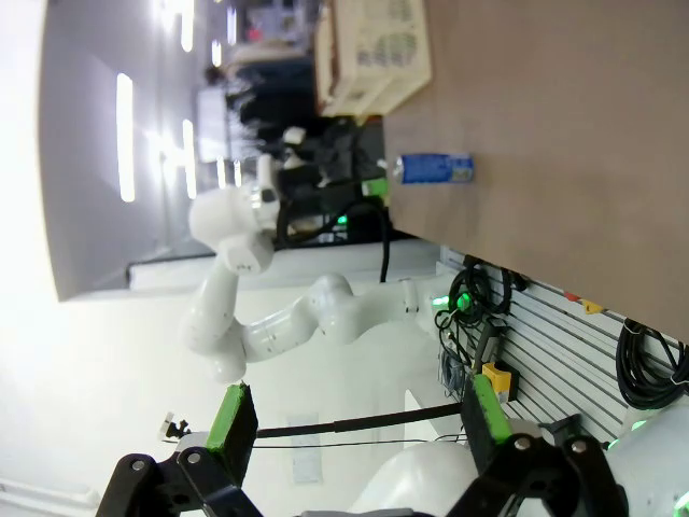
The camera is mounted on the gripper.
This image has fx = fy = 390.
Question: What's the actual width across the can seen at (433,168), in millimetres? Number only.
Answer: 48

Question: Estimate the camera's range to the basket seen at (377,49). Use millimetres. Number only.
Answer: 694

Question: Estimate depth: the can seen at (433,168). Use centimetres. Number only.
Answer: 60.7

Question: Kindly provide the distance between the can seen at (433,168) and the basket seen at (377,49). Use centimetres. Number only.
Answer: 29.8

